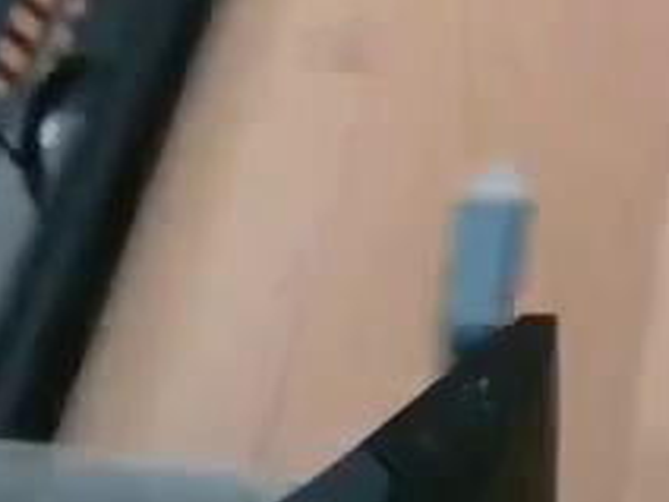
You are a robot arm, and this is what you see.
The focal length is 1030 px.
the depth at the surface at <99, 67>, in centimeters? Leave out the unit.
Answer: 33.2
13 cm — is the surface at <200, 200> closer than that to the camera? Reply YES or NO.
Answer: NO.
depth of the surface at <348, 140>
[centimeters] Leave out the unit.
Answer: 29.5
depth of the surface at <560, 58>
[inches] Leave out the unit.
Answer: 10.7
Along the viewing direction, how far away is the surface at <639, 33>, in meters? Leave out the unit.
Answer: 0.261
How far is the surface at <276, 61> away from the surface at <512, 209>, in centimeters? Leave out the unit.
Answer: 9.9
